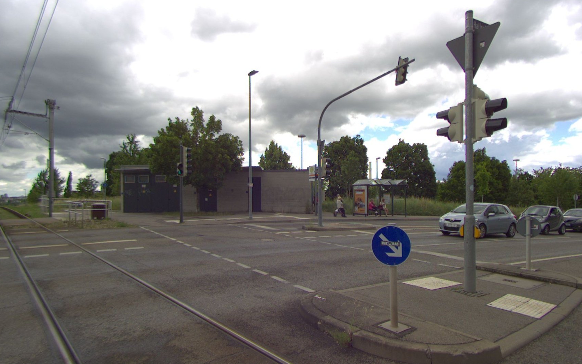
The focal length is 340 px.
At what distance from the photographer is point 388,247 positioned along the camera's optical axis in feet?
11.6

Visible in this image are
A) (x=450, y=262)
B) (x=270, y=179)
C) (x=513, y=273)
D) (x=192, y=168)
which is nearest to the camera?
(x=513, y=273)

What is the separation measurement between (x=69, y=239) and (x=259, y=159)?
33.4 m

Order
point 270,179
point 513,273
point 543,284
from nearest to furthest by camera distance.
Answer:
point 543,284 → point 513,273 → point 270,179

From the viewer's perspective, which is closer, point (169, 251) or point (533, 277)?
point (533, 277)

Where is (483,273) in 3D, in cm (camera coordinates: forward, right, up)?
(694, 395, -181)

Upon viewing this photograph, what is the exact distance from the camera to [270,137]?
1819 inches

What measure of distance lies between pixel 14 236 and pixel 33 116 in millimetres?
16301

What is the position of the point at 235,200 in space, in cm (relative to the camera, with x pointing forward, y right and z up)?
(2765, -457, -151)

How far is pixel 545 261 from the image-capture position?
8705 mm

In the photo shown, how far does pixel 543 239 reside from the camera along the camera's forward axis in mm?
13771

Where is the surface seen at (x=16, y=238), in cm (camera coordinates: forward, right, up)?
(1218, -1016, -202)

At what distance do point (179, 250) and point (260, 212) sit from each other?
15.4 m

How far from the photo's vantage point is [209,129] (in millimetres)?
24465

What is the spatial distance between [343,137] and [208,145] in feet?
83.2

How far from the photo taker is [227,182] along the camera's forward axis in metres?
27.8

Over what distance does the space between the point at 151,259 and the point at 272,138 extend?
3846 centimetres

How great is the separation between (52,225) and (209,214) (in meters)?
9.08

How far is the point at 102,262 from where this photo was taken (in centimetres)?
806

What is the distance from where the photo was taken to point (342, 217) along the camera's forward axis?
21.7m

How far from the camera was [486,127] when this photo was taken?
5.13 m

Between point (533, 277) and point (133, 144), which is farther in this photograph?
point (133, 144)

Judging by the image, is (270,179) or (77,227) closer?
(77,227)
